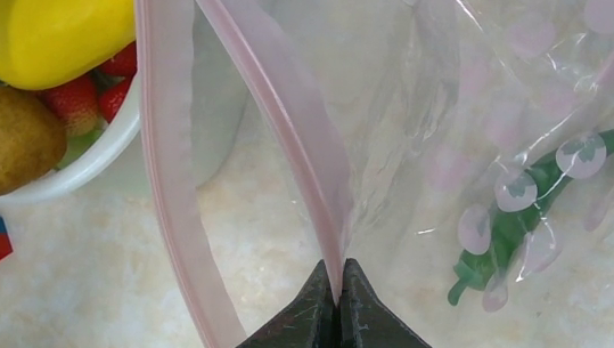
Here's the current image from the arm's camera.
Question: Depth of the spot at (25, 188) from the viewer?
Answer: 0.282 meters

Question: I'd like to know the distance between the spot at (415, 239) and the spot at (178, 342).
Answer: 0.207 meters

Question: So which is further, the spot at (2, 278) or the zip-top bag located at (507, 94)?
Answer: The spot at (2, 278)

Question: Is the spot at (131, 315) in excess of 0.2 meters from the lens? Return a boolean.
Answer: True

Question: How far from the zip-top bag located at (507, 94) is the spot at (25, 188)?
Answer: 0.304 meters

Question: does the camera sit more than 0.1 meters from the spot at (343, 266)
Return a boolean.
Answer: True

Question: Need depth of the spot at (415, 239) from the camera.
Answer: 0.349 meters

